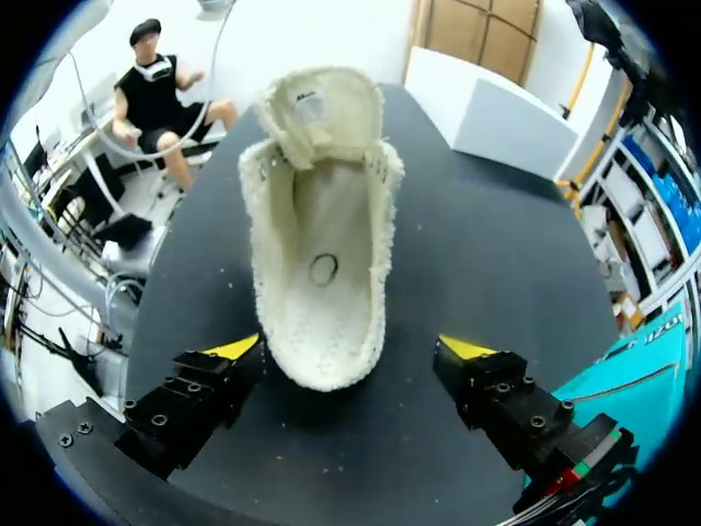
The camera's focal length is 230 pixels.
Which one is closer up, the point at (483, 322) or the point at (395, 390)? the point at (395, 390)
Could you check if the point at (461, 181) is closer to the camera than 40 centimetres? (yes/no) yes
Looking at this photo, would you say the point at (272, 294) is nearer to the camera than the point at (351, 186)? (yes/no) yes
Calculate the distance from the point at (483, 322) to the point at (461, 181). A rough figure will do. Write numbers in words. twenty centimetres
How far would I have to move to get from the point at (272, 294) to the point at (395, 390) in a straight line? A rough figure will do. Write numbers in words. eleven centimetres
